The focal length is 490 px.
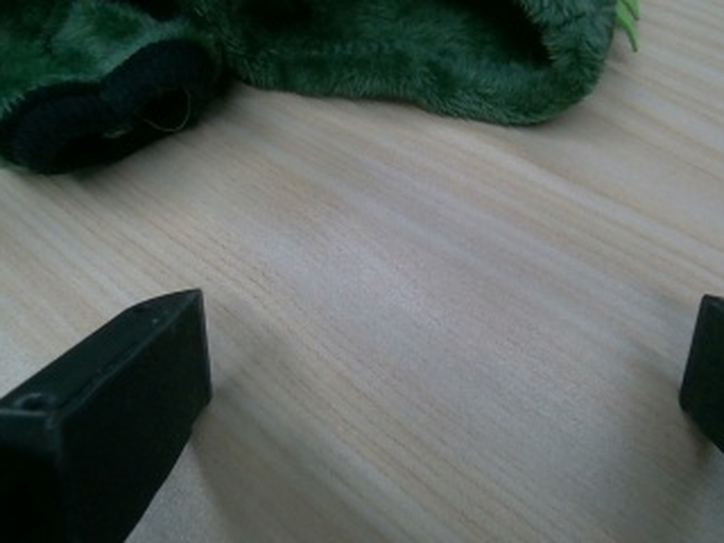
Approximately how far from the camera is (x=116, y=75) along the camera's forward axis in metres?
0.11

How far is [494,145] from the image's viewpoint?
0.407ft

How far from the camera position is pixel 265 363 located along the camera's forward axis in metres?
0.10

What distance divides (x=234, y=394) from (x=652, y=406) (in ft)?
0.27

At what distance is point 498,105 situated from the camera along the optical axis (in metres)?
0.12

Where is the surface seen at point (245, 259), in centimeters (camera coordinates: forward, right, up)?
(11.3, -2.6, 0.3)

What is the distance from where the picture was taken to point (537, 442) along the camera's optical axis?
9.1 cm

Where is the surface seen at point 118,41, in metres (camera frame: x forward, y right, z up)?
(0.119, -0.057, 0.054)

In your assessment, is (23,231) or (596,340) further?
(23,231)

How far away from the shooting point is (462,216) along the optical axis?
115 millimetres

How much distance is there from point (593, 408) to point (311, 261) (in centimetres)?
6.7

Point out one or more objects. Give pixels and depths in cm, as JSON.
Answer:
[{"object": "dark ribbed cuff", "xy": [102, 107], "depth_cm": 11.2}]

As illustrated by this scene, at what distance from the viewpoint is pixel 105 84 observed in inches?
4.41

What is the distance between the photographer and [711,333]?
74mm

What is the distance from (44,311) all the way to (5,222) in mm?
28

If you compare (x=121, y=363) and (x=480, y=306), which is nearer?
(x=121, y=363)

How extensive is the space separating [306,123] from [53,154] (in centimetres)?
5.9

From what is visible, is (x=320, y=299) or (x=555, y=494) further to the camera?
(x=320, y=299)
